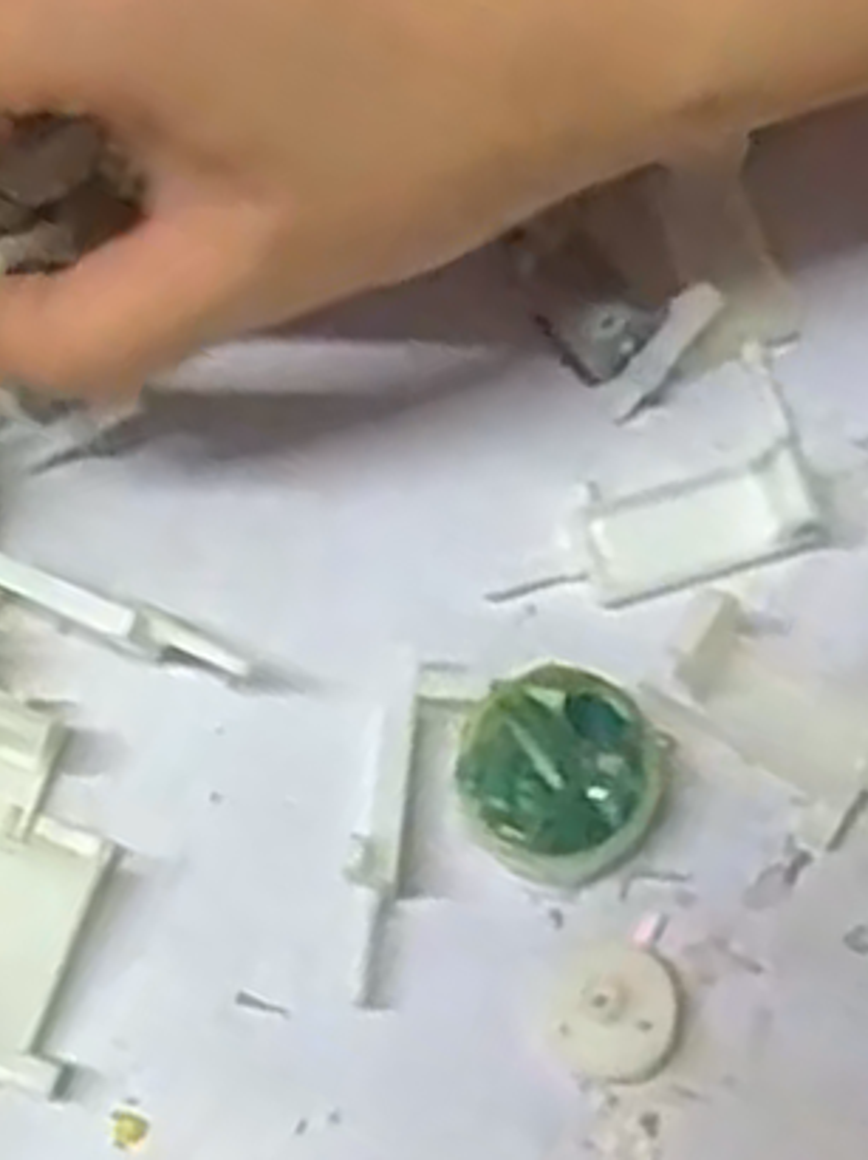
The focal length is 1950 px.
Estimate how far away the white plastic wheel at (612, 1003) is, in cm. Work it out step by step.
Opposite edges: (612, 941), (613, 1083)
Real size ≈ 2.3 cm
Size in the image = √((613 - 612)² + (1083 - 941)²) = 142 px
Distance from the camera = focal length × real size / size in the image = 1950 × 2.3 / 142 = 31.6 cm
